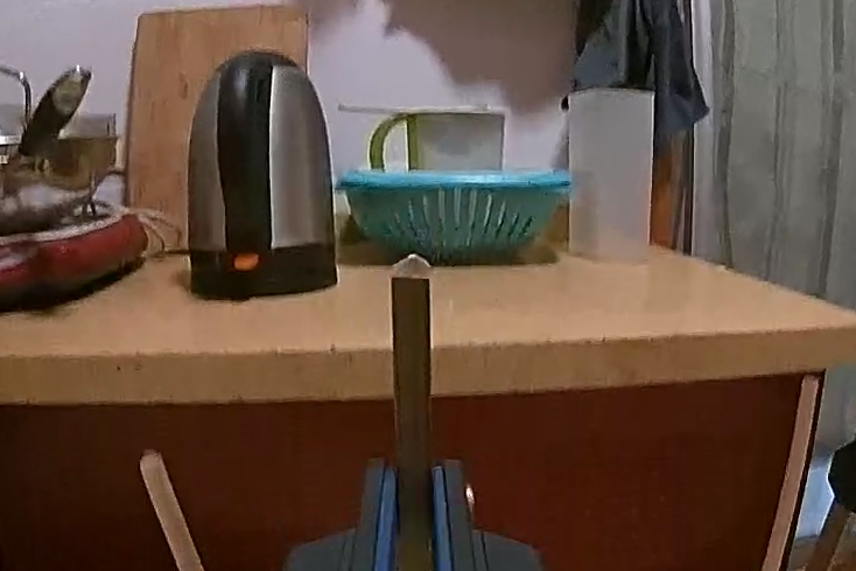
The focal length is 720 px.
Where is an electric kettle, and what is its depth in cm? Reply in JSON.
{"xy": [262, 179], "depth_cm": 62.4}
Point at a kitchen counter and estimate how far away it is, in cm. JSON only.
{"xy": [300, 336], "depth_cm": 52.0}
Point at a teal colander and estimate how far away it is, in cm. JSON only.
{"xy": [457, 214], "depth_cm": 78.4}
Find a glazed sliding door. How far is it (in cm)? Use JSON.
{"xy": [825, 21], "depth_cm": 133.3}
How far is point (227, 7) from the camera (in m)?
0.97
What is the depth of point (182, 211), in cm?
94.3
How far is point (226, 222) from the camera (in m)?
0.63
